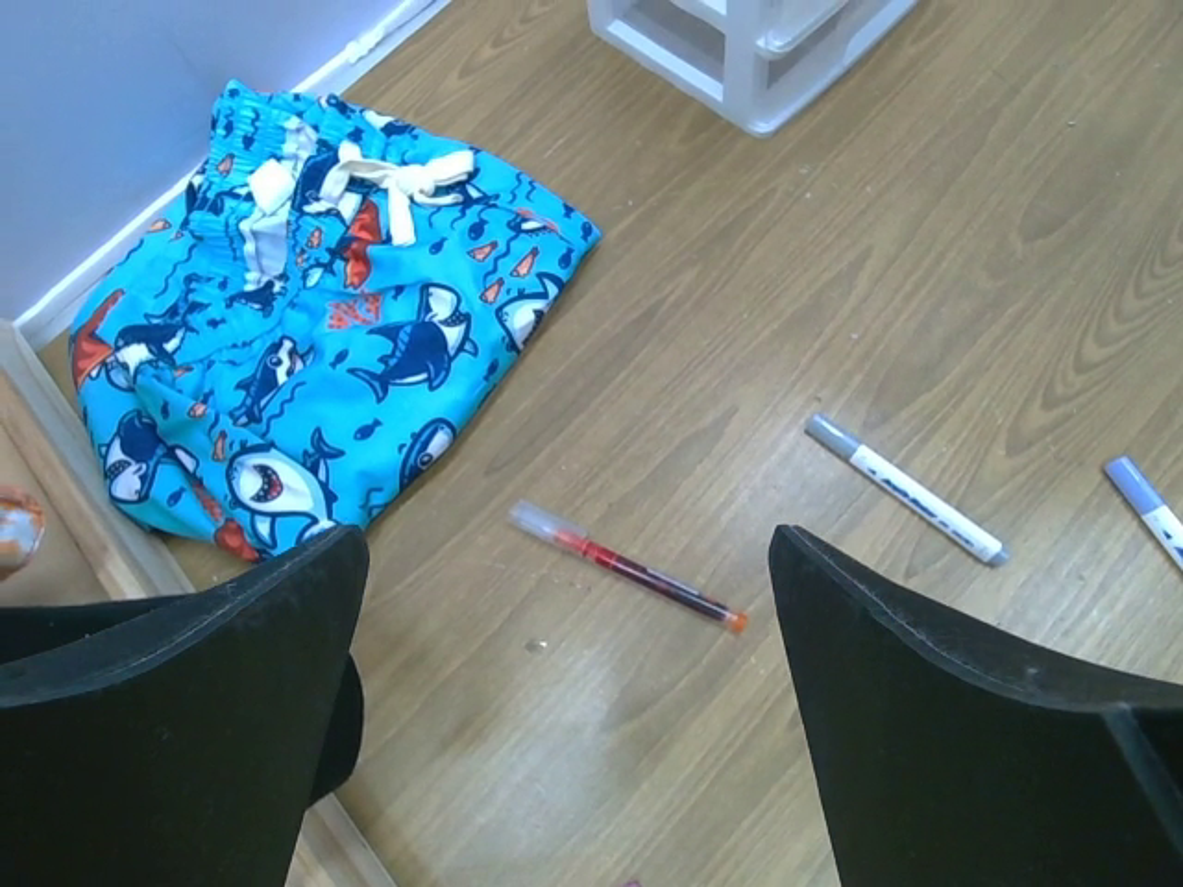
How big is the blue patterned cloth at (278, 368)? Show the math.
Real size ≈ 29.7 cm
Opposite edges: (171, 532), (430, 136)
Apparent size = √((430 − 171)² + (532 − 136)²) = 473 px
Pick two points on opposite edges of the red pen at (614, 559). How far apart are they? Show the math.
Real size ≈ 14.3 cm
Opposite edges: (512, 509), (745, 625)
Apparent size = √((745 − 512)² + (625 − 509)²) = 260 px
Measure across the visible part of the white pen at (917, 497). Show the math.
Real size ≈ 12.2 cm
Opposite edges: (810, 421), (1004, 560)
Apparent size = √((1004 − 810)² + (560 − 421)²) = 239 px
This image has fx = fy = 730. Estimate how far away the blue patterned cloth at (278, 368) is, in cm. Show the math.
Depth = focal length × real size ÷ apparent size = 730 × 29.7 ÷ 473 = 45.8 cm
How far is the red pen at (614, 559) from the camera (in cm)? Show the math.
Depth = focal length × real size ÷ apparent size = 730 × 14.3 ÷ 260 = 40.1 cm
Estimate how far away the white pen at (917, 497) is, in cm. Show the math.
Depth = focal length × real size ÷ apparent size = 730 × 12.2 ÷ 239 = 37.3 cm
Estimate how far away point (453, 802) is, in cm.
37.3
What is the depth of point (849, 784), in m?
0.106
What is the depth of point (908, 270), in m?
0.435
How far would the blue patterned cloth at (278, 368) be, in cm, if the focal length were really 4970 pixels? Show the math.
Depth = focal length × real size ÷ apparent size = 4970 × 29.7 ÷ 473 = 312.1 cm
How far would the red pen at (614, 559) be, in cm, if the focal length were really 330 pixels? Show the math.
Depth = focal length × real size ÷ apparent size = 330 × 14.3 ÷ 260 = 18.1 cm
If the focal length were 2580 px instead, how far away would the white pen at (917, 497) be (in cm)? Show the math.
Depth = focal length × real size ÷ apparent size = 2580 × 12.2 ÷ 239 = 131.7 cm
